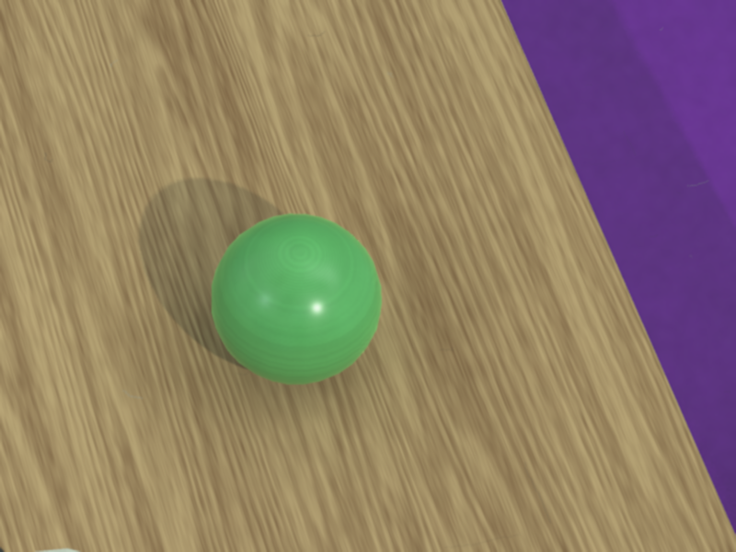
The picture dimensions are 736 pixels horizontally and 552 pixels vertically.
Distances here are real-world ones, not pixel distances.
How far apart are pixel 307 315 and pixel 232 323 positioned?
0.027 metres

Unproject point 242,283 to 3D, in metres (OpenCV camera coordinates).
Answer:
(-0.041, 0.003, 0.867)

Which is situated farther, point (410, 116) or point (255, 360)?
point (410, 116)

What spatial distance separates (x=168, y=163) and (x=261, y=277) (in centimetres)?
10.2

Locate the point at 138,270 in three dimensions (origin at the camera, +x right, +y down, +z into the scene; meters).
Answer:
(-0.079, -0.002, 0.924)

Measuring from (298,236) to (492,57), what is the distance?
0.150 metres

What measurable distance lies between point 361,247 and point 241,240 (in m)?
0.039

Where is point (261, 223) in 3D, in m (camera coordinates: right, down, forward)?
(-0.035, -0.017, 0.882)

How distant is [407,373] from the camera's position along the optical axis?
0.909 metres

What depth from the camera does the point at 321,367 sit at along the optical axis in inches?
34.40

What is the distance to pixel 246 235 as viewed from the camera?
87.9 centimetres

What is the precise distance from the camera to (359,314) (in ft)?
2.856

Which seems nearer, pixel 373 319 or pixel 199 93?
pixel 373 319

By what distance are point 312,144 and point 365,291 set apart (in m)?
0.102

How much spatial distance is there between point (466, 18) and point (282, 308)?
181mm

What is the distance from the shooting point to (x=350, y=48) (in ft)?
3.223

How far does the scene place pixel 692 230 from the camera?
1814 millimetres

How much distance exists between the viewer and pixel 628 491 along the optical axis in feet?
2.921

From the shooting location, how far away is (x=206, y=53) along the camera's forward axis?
38.46 inches

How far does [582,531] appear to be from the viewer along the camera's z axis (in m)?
0.881
